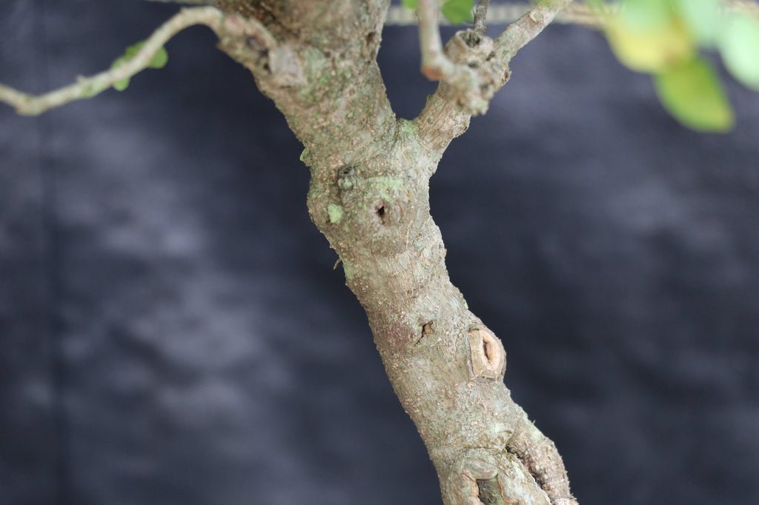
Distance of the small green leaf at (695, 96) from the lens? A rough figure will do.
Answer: I'd say 26 cm.
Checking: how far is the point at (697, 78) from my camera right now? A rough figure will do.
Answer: 26 cm, roughly.
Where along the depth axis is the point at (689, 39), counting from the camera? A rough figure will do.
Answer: 27 cm.
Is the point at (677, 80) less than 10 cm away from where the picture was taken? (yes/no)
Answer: No
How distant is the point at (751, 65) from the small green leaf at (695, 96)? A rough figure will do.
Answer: Best guess: 2 cm.
